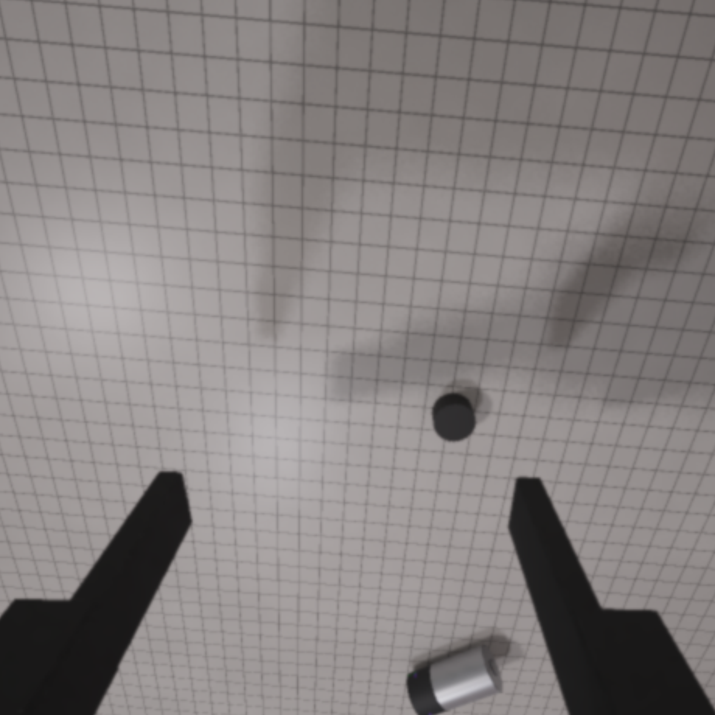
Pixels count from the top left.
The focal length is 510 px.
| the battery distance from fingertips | 174 mm. |
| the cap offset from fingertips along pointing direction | 57 mm. |
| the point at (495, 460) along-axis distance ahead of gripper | 68 mm. |
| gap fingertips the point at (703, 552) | 206 mm. |
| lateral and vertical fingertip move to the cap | 41 mm to the right / 1 mm up. |
